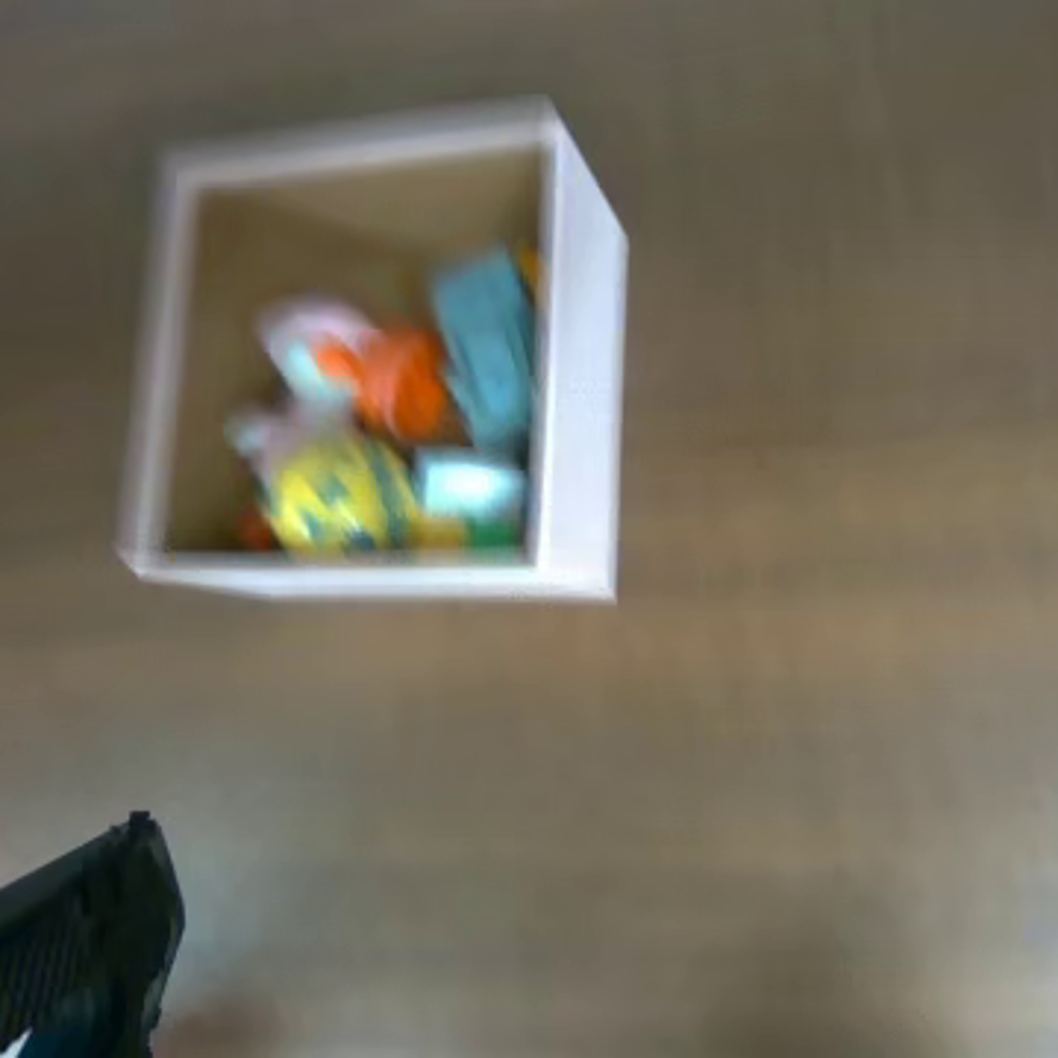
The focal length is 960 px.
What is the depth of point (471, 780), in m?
0.459
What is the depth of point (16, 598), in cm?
54.3
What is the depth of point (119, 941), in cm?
8.5
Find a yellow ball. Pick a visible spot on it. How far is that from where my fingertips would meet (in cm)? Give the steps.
Where the fingertips would meet: pixel (636, 875), depth ~ 9.5 cm
Yellow ball: pixel (342, 501), depth ~ 40.2 cm
Ahead = object depth - fingertip depth = 40.2 - 9.5 = 30.7 cm
Right of the fingertips ~ -12.4 cm
Down from the fingertips ~ -4.5 cm
Straight-line distance = sqrt(ahead**2 + right**2 + down**2) = sqrt(30.7**2 + (-12.4)**2 + (-4.5)**2) = 33.4 cm
